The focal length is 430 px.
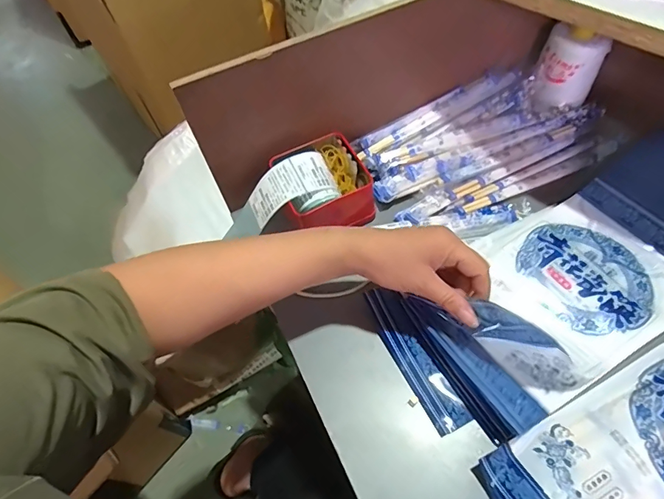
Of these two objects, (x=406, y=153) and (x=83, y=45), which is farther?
(x=83, y=45)

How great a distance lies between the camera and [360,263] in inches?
14.27

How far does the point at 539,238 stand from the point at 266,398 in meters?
0.718

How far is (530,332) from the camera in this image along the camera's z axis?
33.7 cm

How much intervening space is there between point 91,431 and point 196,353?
19.37 inches

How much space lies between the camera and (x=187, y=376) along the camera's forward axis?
0.809 metres

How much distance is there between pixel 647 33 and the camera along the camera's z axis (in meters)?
0.340

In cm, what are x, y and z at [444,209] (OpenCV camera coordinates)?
(13.0, -4.6, 49.3)

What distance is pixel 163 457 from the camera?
34.77 inches

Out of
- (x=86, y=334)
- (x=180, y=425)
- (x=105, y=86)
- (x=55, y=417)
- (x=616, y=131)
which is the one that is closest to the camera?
(x=55, y=417)

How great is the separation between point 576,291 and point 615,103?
0.935ft

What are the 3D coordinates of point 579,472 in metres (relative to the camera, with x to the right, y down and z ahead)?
(0.190, 0.171, 0.327)

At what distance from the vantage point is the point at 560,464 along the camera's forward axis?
0.333m

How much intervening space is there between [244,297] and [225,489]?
21.69 inches

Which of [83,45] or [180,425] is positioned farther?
[83,45]

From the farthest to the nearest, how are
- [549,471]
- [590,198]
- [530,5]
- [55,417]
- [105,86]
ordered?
1. [105,86]
2. [590,198]
3. [530,5]
4. [549,471]
5. [55,417]

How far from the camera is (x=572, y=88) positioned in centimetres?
53.1

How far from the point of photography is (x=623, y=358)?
14.82 inches

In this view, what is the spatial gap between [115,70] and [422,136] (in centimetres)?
151.9

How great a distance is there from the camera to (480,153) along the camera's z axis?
0.514 m

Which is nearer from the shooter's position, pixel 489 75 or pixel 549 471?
pixel 549 471

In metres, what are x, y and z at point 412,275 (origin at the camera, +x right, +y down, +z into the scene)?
(0.068, 0.022, 0.362)

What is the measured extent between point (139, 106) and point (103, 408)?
1694 millimetres
